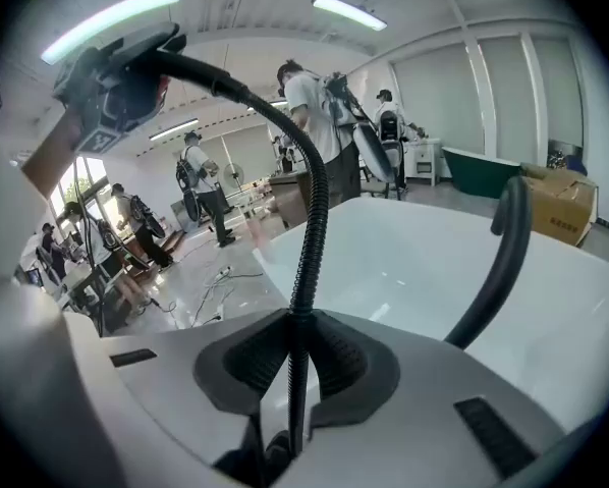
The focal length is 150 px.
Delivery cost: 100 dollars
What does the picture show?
A wide-angle view of a bright room where several people wearing backpack-like gear stand or work, with a large white tub and a black flexible arm in the foreground.
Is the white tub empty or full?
It looks empty
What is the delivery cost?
The delivery cost is 100 dollars.
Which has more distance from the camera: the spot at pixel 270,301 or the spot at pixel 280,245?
spot at pixel 270,301
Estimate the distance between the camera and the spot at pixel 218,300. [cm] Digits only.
130.6
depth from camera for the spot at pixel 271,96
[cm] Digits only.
294.6
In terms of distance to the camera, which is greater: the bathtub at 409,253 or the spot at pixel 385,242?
spot at pixel 385,242
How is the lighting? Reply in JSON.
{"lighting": "bright", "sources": ["ceiling lights", "windows"]}
